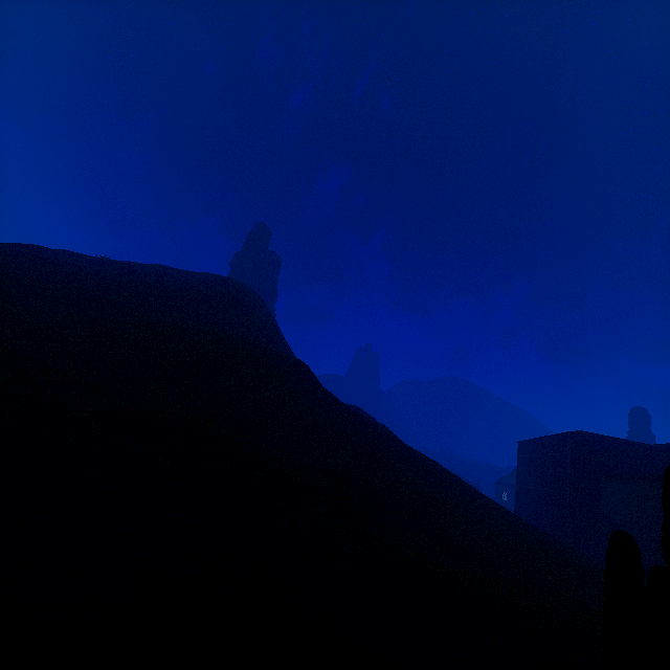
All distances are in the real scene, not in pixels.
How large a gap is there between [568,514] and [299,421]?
1163 inches

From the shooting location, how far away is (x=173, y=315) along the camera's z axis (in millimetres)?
30141

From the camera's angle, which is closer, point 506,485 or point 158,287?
point 158,287

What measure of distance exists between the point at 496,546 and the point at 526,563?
173cm

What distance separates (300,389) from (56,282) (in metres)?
21.6

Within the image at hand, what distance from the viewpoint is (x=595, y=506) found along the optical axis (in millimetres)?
33438

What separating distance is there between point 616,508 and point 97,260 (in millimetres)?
57977

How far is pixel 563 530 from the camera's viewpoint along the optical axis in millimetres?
33844

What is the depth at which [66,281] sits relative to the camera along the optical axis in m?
28.1

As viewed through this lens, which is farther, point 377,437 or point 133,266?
point 133,266

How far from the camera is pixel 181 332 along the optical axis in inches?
988

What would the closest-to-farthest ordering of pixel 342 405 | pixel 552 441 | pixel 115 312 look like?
1. pixel 115 312
2. pixel 342 405
3. pixel 552 441

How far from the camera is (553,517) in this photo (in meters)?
36.4

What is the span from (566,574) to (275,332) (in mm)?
34432

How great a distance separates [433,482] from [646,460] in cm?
2510

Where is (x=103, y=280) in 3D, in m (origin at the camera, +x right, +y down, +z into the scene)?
(-21.45, -5.08, 30.98)

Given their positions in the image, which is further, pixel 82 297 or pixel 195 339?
pixel 82 297

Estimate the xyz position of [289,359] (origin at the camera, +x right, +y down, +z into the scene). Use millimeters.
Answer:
(-4017, 2170, 29547)

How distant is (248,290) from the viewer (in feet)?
154

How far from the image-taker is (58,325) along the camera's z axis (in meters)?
21.2

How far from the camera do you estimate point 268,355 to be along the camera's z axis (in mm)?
27594

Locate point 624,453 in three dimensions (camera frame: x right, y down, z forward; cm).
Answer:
(2989, 1227, 3459)

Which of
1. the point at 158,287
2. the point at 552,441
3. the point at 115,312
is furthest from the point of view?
the point at 552,441
